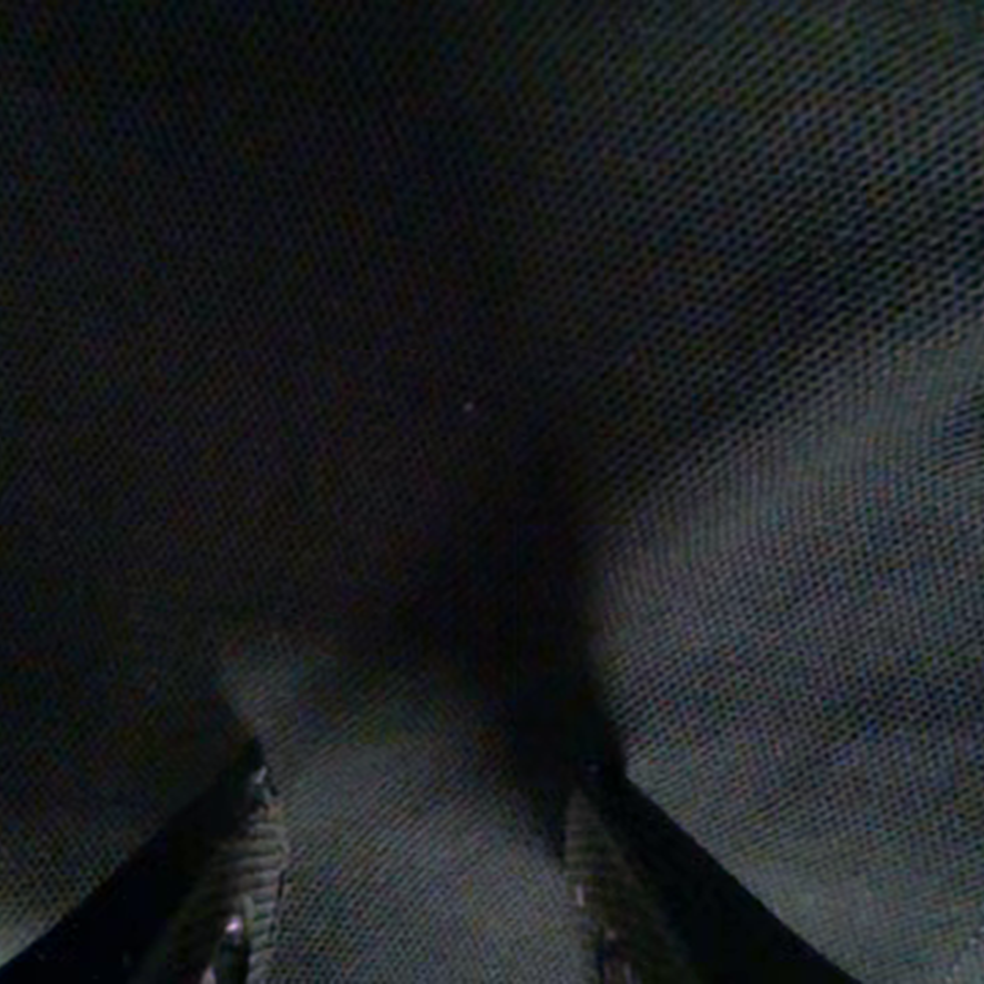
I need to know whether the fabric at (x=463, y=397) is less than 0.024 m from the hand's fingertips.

no

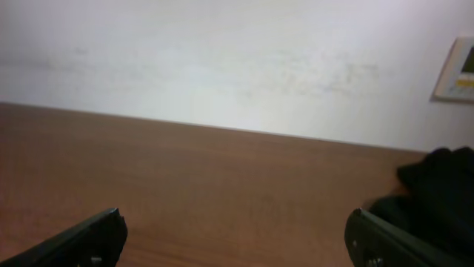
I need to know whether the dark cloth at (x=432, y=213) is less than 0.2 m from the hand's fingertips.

no

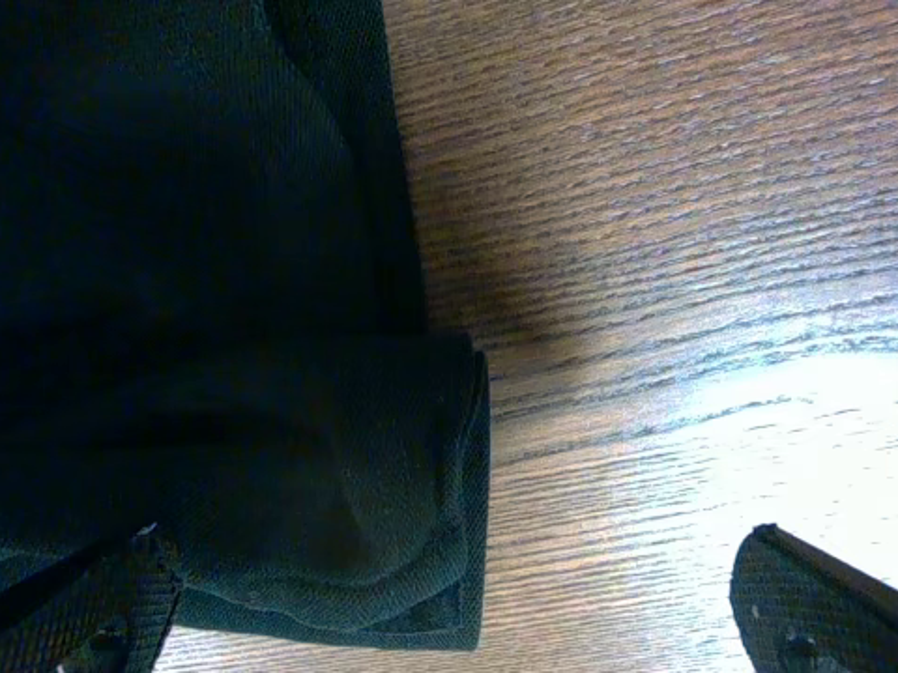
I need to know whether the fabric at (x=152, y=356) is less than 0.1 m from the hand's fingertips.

yes

